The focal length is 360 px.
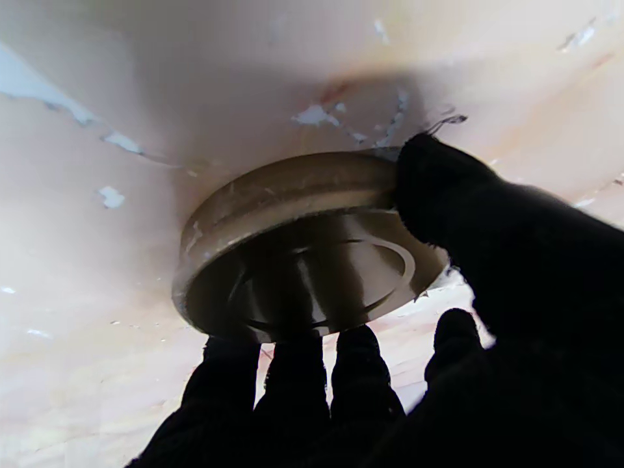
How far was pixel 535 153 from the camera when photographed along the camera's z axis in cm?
11.3

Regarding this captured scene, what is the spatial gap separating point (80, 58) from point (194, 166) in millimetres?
30

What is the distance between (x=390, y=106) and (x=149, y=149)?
0.187ft

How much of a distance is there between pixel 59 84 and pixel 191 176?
3.1 cm

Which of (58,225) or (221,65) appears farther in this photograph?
(58,225)

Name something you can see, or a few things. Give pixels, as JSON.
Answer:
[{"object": "round metal lid", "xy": [301, 240]}]

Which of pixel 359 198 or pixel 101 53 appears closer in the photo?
pixel 101 53

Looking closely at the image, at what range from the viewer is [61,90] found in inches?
2.71

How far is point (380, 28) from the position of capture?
0.231ft

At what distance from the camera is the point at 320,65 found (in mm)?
74

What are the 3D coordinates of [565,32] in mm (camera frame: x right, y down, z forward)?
(61, -49, 79)

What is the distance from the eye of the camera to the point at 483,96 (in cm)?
8.9

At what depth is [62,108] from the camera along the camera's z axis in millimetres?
71

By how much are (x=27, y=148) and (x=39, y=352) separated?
0.105 m

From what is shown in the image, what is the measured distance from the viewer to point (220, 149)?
0.282 ft

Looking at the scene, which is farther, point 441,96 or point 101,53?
point 441,96

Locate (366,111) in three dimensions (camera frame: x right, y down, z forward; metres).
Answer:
(0.013, -0.030, 0.085)

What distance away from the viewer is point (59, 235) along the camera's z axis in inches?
3.89
